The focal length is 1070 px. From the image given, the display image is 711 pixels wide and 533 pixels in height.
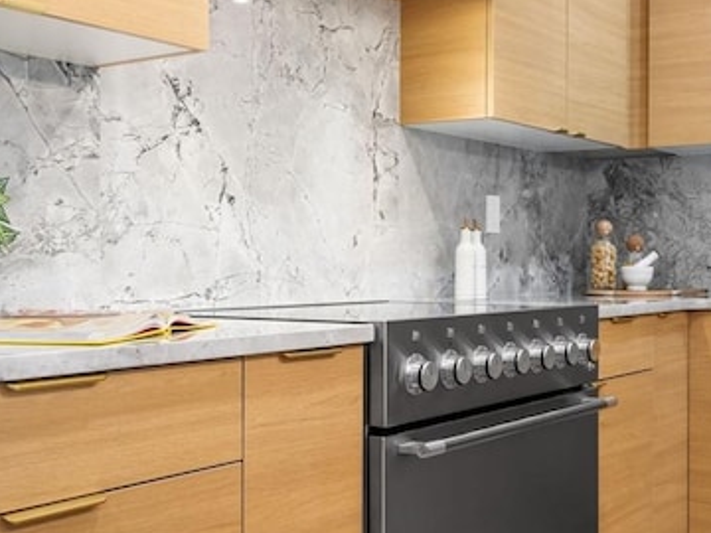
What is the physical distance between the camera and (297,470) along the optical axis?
172 centimetres

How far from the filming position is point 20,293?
6.38ft

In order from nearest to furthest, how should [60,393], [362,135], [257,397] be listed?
1. [60,393]
2. [257,397]
3. [362,135]

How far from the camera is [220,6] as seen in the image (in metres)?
2.35

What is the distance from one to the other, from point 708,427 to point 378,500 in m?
1.67

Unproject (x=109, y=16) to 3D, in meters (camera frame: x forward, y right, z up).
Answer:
(1.68, -0.38, 0.39)

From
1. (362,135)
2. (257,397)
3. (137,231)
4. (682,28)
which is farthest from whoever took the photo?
(682,28)

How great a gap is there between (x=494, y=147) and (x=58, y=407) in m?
2.27

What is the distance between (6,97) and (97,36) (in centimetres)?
26

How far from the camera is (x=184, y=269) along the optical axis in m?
2.28

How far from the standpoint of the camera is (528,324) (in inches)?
87.9

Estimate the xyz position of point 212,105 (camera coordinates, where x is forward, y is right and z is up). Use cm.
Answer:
(234, -31, 35)

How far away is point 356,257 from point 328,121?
36cm

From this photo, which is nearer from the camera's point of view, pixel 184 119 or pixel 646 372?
pixel 184 119

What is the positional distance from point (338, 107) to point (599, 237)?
1380 mm

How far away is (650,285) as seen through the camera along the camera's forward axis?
378 cm

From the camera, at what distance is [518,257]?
3487mm

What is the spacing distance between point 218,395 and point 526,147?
2.20 meters

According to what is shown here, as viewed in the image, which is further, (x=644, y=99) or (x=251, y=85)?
(x=644, y=99)

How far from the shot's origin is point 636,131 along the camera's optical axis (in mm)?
3565

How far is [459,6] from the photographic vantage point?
2.82 meters

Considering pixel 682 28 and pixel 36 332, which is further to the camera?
pixel 682 28

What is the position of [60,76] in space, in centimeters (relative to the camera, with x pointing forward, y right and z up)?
(203, -55, 36)
